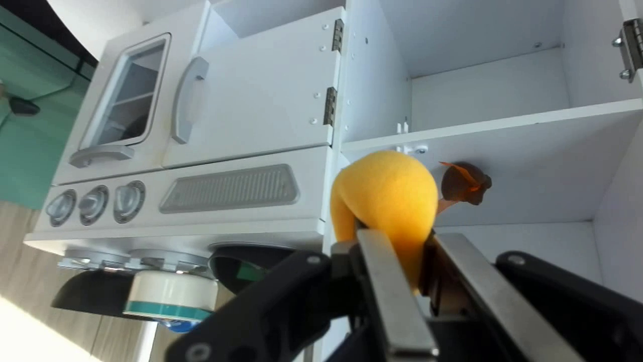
**Check which of the spot at pixel [159, 309] and the spot at pixel [272, 153] is farther from the camera.**
the spot at pixel [159, 309]

**Give the depth of the spot at pixel [16, 57] relative to the camera. Round it. Say it as you would aloud.**
one hundred forty-six centimetres

**How far back from the lens is the spot at pixel [176, 42]? Round it. Say it as you would aloud.**
fifty-nine centimetres

**What's the depth of the spot at pixel [318, 257] in this frame? Round it. Say it as you would aloud.**
twelve centimetres

